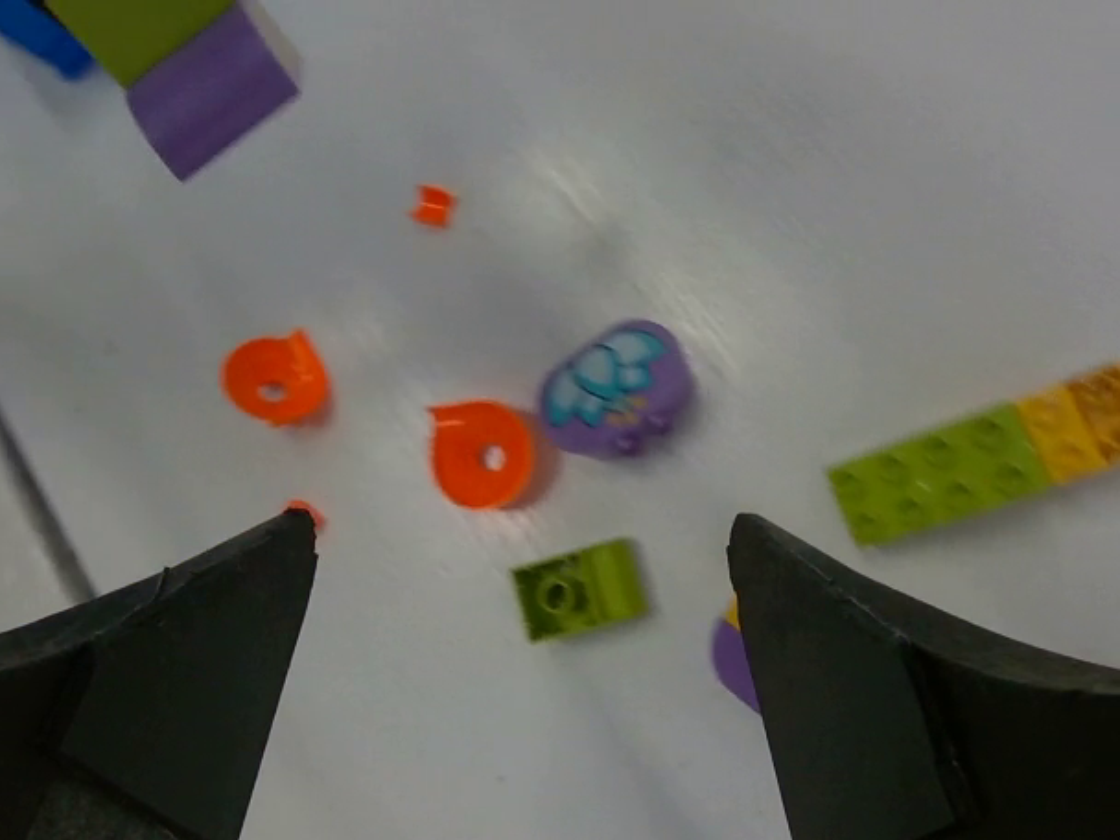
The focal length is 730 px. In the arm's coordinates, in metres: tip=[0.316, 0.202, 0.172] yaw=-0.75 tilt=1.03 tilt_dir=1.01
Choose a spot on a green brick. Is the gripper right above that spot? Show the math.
Green brick: at (958, 470)
Where the gripper would land: (651, 529)
Error right in the image ≈ 0.109 m
Error up in the image ≈ 0.019 m
Image right, in the arm's axes = (cos(yaw), sin(yaw)) = (cos(-0.75), sin(-0.75)) = (0.732, -0.682)
Image up, in the arm's axes = (-sin(yaw), cos(yaw)) = (0.682, 0.732)
Move = error right × image right + error up × image up = 0.109 × (0.732, -0.682) + 0.019 × (0.682, 0.732) = (0.093, -0.060) m
Goal = tip + move = (0.316, 0.202) + (0.093, -0.060) = (0.409, 0.142) m
Length of the move = √(0.093² + (-0.060)²) = 0.111 m
Lined up (within 0.02 m)? 0.111 ≥ 0.02, so no
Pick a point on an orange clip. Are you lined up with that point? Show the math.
Orange clip: at (479, 431)
Where the gripper would land: (651, 529)
Error right in the image ≈ -0.074 m
Error up in the image ≈ 0.042 m
Image right, in the arm's axes = (cos(yaw), sin(yaw)) = (cos(-0.75), sin(-0.75)) = (0.732, -0.682)
Image up, in the arm's axes = (-sin(yaw), cos(yaw)) = (0.682, 0.732)
Move = error right × image right + error up × image up = -0.074 × (0.732, -0.682) + 0.042 × (0.682, 0.732) = (-0.026, 0.081) m
Goal = tip + move = (0.316, 0.202) + (-0.026, 0.081) = (0.290, 0.283) m
Length of the move = √((-0.026)² + 0.081²) = 0.085 m
Lined up (within 0.02 m)? 0.085 ≥ 0.02, so no
